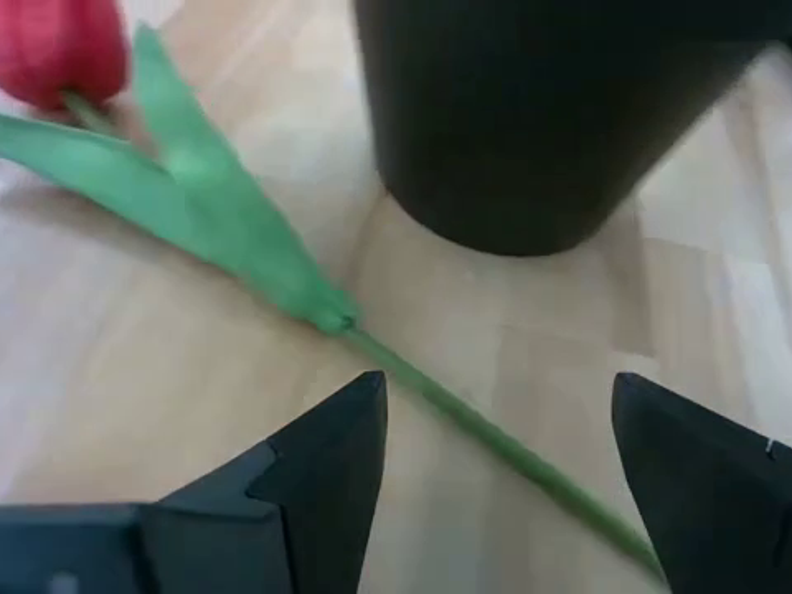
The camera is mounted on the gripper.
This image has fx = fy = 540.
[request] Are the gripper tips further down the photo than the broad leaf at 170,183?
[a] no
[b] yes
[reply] b
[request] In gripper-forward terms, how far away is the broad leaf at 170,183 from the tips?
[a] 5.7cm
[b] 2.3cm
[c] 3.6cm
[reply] c
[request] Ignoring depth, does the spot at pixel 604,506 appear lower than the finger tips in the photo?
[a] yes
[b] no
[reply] a
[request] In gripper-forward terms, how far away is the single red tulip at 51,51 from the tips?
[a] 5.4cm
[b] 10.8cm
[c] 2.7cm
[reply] a
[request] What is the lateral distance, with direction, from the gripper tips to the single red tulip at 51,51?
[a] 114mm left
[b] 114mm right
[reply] a
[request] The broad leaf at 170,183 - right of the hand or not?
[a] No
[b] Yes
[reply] a
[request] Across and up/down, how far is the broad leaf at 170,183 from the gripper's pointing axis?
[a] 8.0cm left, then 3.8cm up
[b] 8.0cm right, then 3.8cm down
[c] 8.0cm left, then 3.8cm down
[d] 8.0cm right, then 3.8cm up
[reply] a
